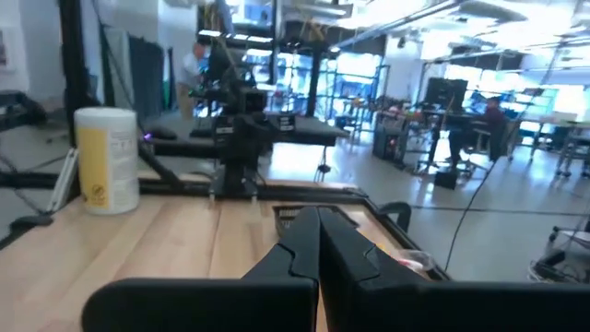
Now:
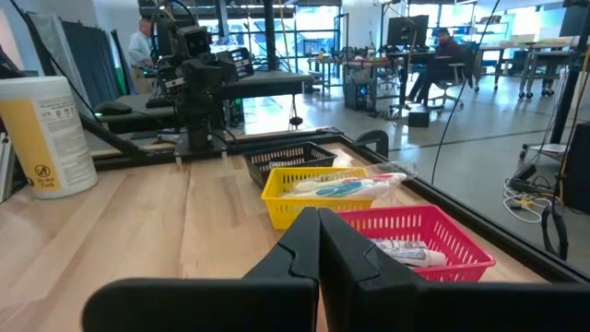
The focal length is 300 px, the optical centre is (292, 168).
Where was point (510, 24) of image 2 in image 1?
[553, 99]
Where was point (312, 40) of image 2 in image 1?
[351, 83]
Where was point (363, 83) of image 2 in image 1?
[394, 134]
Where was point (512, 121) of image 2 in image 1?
[544, 198]
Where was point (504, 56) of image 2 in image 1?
[543, 130]
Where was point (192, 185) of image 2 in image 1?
[221, 226]
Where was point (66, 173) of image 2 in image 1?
[116, 195]
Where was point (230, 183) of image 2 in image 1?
[256, 230]
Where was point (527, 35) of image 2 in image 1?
[568, 114]
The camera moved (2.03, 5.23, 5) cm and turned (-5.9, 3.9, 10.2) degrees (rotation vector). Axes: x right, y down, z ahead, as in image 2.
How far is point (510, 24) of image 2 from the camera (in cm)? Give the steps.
Same point in image 1: (553, 99)
Lens distortion: small
With the camera's turn undone = (553, 99) rotated by (5.9, -3.9, -10.2) degrees = (509, 27)
Disparity in y = 27 - 24 = 3 px, too small to triangulate
Depth ≈ 477.2 cm
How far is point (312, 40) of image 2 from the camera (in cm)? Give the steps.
Same point in image 1: (351, 83)
Lens distortion: small
With the camera's turn undone = (351, 83) rotated by (5.9, -3.9, -10.2) degrees = (313, 42)
Disparity in y = 42 - 40 = 2 px, too small to triangulate
Depth ≈ 473.5 cm
